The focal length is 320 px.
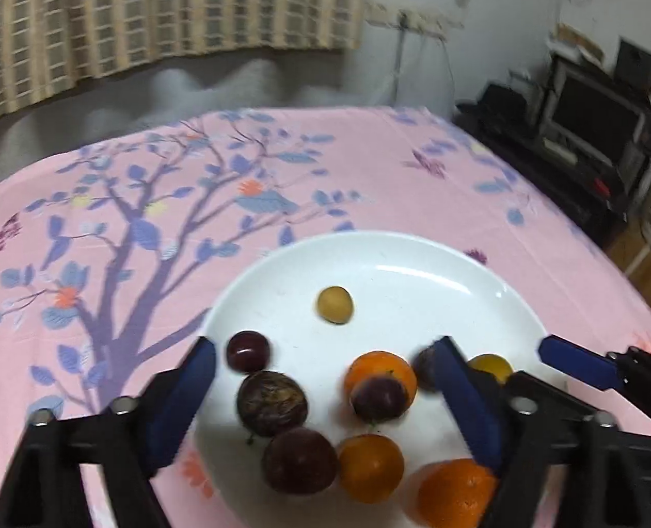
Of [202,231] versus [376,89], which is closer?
[202,231]

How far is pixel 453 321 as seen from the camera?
241 mm

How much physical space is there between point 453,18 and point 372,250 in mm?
1174

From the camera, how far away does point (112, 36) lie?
0.470 metres

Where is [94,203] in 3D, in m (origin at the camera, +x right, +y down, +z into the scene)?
(-0.276, -0.071, 0.303)

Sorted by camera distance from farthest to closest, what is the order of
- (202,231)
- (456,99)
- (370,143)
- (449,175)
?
(456,99) > (370,143) > (449,175) > (202,231)

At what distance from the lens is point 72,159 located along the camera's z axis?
37.5 cm

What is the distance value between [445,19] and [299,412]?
1.293 m

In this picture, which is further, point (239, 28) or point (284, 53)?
point (284, 53)

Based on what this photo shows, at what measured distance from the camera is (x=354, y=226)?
32.1 centimetres

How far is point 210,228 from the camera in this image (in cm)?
29.9

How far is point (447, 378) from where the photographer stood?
0.097 meters

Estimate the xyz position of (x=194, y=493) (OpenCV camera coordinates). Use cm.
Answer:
(-7.5, 13.4, 13.7)

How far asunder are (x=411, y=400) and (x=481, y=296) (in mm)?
124

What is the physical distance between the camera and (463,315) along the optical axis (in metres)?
0.245

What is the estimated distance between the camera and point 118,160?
1.236 ft

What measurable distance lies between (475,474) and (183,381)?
0.476 ft

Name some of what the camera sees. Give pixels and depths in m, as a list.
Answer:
- white plate (431, 270): 0.265 m
- orange (393, 366): 0.174 m
- dark cherry (378, 399): 0.149 m
